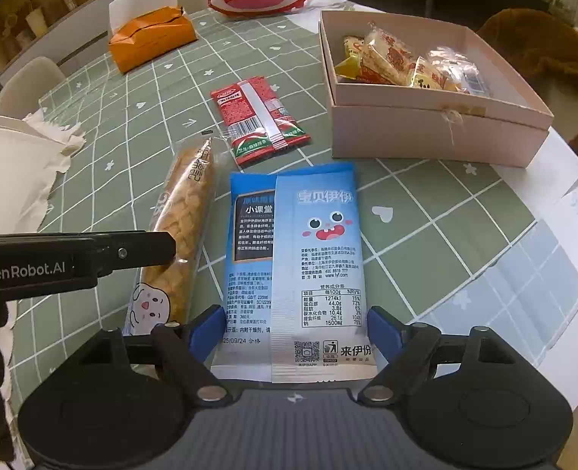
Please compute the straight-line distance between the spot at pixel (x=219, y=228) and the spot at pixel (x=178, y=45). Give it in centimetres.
42 centimeters

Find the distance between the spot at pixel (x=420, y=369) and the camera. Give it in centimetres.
6 centimeters

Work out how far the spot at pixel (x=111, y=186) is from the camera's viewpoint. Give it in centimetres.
24 centimeters

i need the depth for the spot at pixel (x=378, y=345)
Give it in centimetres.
11 centimeters

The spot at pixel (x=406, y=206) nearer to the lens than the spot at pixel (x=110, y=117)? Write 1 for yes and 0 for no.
1

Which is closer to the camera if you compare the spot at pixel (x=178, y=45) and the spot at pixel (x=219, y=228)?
the spot at pixel (x=219, y=228)

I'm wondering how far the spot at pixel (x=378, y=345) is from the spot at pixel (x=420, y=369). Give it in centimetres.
4 centimeters

